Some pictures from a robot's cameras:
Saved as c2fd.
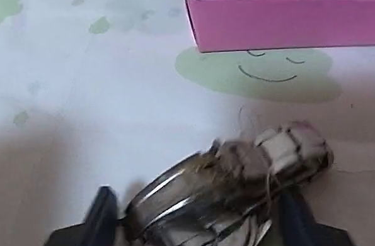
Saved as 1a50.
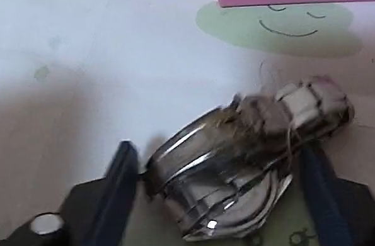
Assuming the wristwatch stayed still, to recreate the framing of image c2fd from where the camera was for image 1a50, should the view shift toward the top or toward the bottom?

Toward the top

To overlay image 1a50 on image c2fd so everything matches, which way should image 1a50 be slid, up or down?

Down

